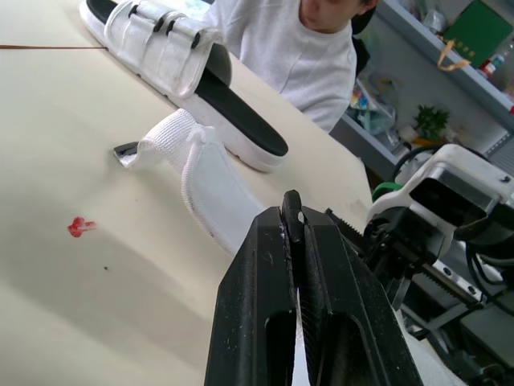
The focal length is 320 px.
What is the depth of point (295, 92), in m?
0.81
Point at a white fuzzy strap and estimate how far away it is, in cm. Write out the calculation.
Pixel: (165, 46)
Opposite edges: (110, 15), (203, 68)
Apparent span = √((203 − 110)² + (68 − 15)²) = 107 px
Real span ≈ 9.5 cm
Distance = focal length × real span / apparent span = 320 × 9.5 / 107 = 28.4 cm
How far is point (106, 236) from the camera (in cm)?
16.7
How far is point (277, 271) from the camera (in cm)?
6.5
